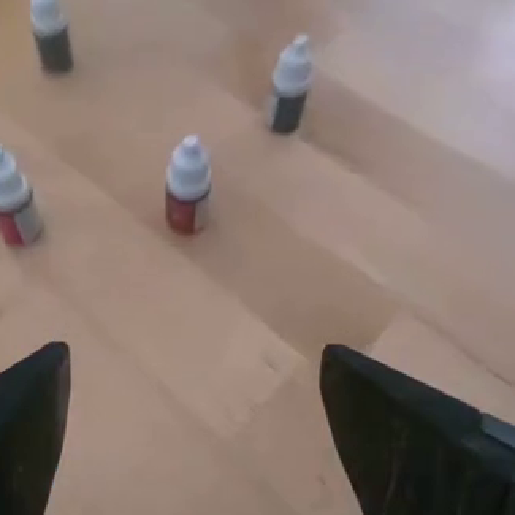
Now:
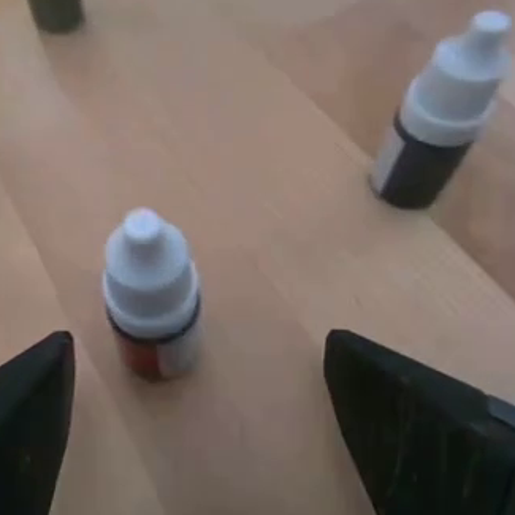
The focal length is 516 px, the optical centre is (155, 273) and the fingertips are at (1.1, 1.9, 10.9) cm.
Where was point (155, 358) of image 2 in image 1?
[189, 213]
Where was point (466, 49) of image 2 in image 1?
[294, 52]
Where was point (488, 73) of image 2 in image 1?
[304, 59]
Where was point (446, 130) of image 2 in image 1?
[295, 88]
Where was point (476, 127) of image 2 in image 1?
[307, 84]
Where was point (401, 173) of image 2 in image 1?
[279, 115]
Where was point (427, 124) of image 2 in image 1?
[286, 87]
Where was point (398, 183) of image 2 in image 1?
[279, 120]
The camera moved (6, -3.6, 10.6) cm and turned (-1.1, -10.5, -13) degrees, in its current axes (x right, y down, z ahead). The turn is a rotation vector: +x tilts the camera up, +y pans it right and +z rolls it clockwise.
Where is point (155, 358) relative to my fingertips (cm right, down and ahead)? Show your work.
Match in image 1: (189, 213)
Lens distortion: small
Corrected for the turn = (189, 213) rotated by (1.1, 10.5, 13) degrees = (300, 221)
Shift in x = 300 - 155 = 145 px
Pixels from centre = 300 - 155 = 145 px
Depth = (focal length × move right - pixels from centre × move ahead) / shift = (516 × 6 - 145 × 10.6) / 145 = (3096 - 1537) / 145 = 1559 / 145 = 10.8 cm
Right of the camera = (x - centre x) × depth / focal length = (155 - 155) × 10.8 / 516 = 0.0 cm
Down from the camera = (y - centre y) × depth / focal length = (358 - 273) × 10.8 / 516 = 1.8 cm
Offset = (right, down, depth) - fingertips = (0.0, 1.8, 10.8) - (1.1, 1.9, 10.9) = (-1.1, -0.1, -0.1) cm
Between the fingers? yes
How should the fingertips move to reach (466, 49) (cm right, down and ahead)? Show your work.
Match in image 1: (294, 52)
Lens distortion: small
Corrected for the turn = (294, 52) rotated by (1.1, 10.5, 13) degrees = (456, 74)
Shift in y = 74 - 49 = 25 px
Pixels from centre = 74 - 273 = -199 px
Depth = (focal length × move down - pixels from centre × move ahead) / shift = (516 × (-3.6) - (-199) × 10.6) / 25 = (-1857.6 - (-2109.4)) / 25 = 251.8 / 25 = 10.1 cm
Right of the camera = (x - centre x) × depth / focal length = (466 - 155) × 10.1 / 516 = 6.1 cm
Down from the camera = (y - centre y) × depth / focal length = (49 - 273) × 10.1 / 516 = -4.4 cm
Offset = (right, down, depth) - fingertips = (6.1, -4.4, 10.1) - (1.1, 1.9, 10.9) = (5.0, -6.3, -0.8) cm
Between the fingers? no
